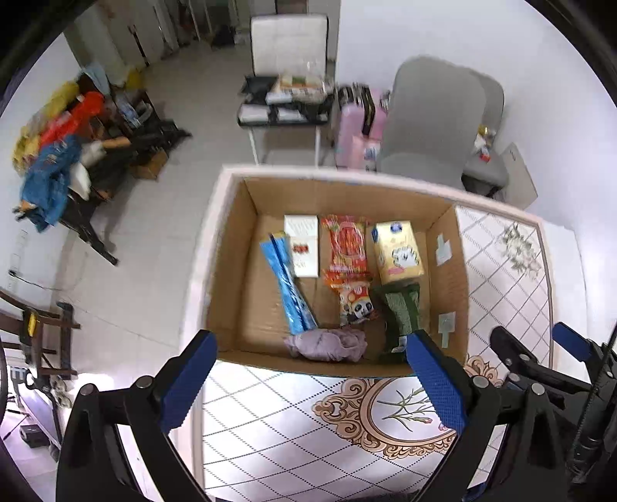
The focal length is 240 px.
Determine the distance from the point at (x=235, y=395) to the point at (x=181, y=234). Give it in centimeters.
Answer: 109.8 centimeters.
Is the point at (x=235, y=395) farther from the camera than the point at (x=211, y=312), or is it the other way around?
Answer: The point at (x=235, y=395).
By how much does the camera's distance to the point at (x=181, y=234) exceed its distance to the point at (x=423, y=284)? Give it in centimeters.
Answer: 80.0 centimeters.
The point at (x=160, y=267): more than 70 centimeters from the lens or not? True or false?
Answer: True.
